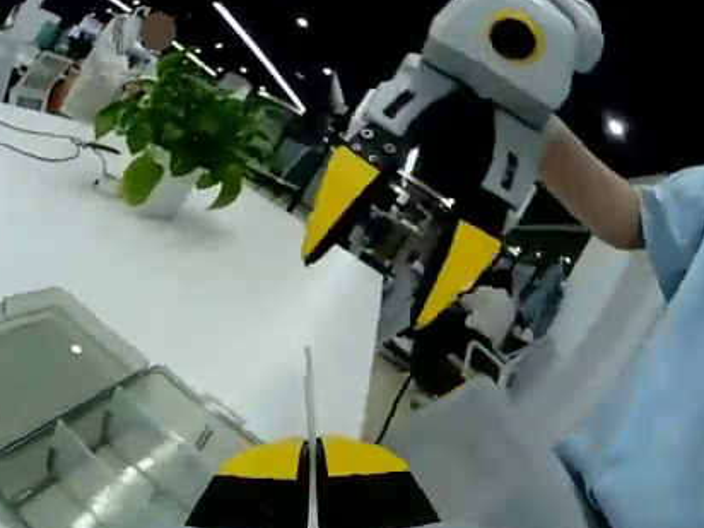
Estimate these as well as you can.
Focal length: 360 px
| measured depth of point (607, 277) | 208.0 cm |
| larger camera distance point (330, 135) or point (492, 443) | point (330, 135) |
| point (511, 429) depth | 27.6 cm |
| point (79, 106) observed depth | 111.8 cm |
